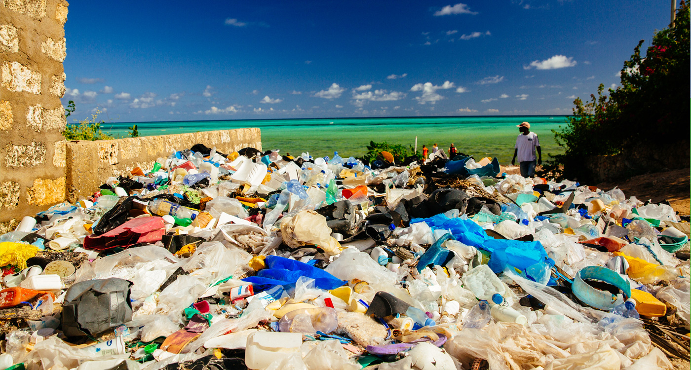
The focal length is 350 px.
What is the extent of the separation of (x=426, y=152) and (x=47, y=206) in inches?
319

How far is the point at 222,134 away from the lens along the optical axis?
6.36 m

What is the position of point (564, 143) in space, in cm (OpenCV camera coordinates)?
(662, -126, 1066)

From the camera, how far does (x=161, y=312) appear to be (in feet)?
6.12

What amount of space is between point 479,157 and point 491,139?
13.4 m

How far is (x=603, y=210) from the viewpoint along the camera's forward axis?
3.83 m

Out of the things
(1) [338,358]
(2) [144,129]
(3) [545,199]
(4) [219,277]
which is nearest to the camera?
(1) [338,358]

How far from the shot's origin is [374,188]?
175 inches

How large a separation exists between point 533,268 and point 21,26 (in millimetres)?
4225

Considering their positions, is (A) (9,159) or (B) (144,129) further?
(B) (144,129)

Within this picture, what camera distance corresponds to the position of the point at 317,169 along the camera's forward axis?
4.87 metres

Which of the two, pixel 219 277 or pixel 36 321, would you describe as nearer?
pixel 36 321

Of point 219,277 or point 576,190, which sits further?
point 576,190

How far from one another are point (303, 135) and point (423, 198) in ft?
110

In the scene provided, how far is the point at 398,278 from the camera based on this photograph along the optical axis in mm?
2287

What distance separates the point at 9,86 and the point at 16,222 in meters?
1.12

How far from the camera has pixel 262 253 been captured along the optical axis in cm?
262

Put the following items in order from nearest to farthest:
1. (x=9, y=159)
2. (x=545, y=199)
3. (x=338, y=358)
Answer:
(x=338, y=358)
(x=9, y=159)
(x=545, y=199)

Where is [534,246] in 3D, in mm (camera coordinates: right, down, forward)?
(1289, 423, 2412)

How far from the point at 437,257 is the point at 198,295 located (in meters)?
1.52

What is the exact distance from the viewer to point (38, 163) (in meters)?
3.06

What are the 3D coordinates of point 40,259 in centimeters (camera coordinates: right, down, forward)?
(-204, 50, 237)

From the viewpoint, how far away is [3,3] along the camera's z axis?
266cm
